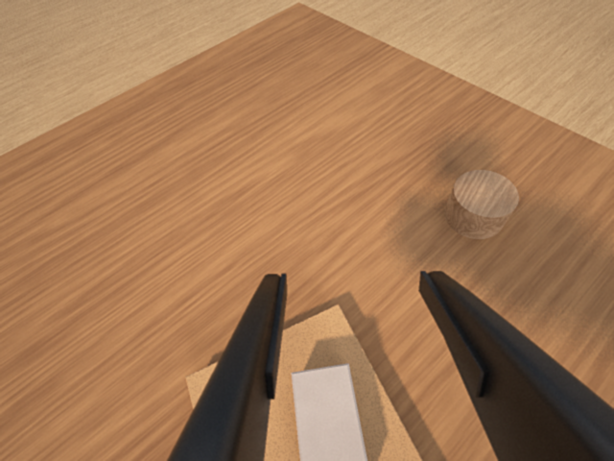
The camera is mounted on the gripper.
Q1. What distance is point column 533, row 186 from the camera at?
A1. About 0.339 metres.

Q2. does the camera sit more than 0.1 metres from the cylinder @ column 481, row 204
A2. Yes.

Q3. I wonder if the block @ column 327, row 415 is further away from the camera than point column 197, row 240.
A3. No.

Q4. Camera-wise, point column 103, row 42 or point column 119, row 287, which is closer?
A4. Point column 119, row 287.

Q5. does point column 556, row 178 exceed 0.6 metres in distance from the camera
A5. No.

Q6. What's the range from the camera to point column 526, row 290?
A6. About 0.285 metres.

